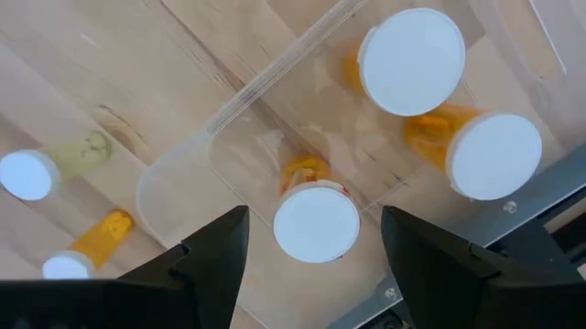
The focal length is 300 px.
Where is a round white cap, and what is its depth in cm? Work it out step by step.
Position in the image: (493, 159)
Opposite edges: (447, 156), (540, 156)
Apparent size = 540 - 447 = 93 px
Real size ≈ 4.5 cm
Depth = focal length × real size / apparent size = 300 × 4.5 / 93 = 14.5 cm
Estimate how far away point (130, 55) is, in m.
0.191
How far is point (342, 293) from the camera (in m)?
0.256
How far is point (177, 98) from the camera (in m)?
0.200
